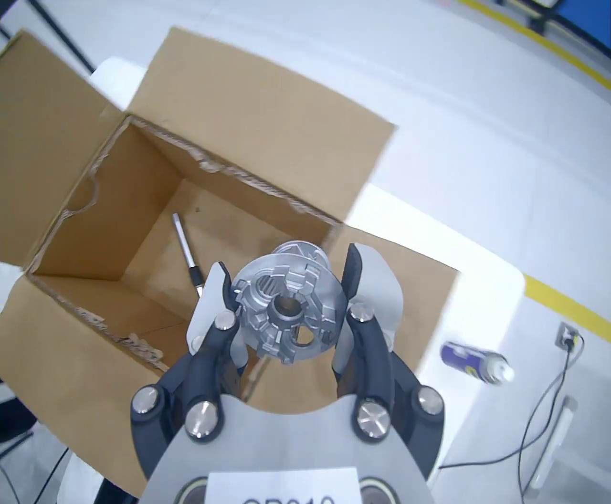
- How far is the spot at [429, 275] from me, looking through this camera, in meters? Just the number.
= 0.217
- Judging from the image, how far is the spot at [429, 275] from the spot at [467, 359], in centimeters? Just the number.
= 21.4
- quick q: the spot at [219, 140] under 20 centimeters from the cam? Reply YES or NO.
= NO.
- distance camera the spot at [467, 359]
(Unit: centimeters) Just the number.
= 32.9
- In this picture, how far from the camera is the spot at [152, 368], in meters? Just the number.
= 0.232
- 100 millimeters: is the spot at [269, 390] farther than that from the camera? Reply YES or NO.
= YES.
